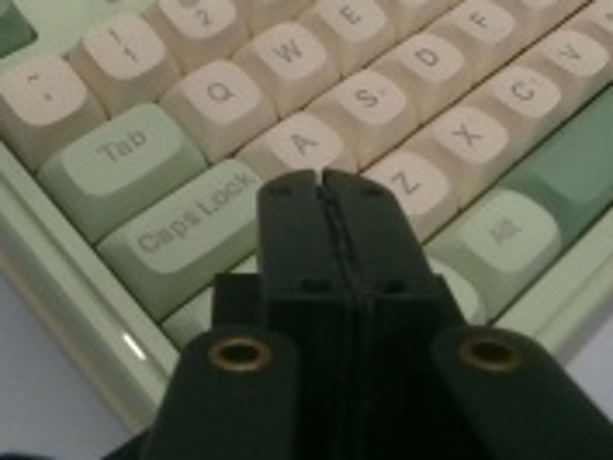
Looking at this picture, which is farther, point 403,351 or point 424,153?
point 424,153

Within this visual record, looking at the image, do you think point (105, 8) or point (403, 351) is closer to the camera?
point (403, 351)

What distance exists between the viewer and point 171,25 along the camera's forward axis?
0.151 m

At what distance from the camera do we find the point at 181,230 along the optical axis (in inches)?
5.15

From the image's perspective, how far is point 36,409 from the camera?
0.458 feet

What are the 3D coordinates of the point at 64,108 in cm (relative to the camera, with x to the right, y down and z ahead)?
(-4.5, -2.3, 13.6)

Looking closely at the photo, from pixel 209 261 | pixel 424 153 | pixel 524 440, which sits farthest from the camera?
pixel 424 153

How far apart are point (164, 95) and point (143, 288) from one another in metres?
0.043

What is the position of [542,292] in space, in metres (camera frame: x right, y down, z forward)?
(0.043, 0.011, 0.143)

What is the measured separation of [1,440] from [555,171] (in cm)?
11.8

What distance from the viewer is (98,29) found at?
0.477ft

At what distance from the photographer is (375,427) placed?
3.10 inches

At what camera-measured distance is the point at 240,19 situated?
0.517ft

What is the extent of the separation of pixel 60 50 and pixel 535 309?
4.16 inches

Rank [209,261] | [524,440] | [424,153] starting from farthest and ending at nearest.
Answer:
[424,153]
[209,261]
[524,440]

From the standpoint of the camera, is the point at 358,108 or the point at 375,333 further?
the point at 358,108

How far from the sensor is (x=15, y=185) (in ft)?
0.438

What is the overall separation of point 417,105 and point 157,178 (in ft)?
0.188

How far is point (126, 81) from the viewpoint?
0.468ft

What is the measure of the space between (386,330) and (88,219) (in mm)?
72

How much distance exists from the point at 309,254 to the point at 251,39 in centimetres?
9.0

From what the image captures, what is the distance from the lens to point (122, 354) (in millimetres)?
124

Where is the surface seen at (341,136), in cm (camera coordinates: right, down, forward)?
(0.6, -1.9, 14.9)
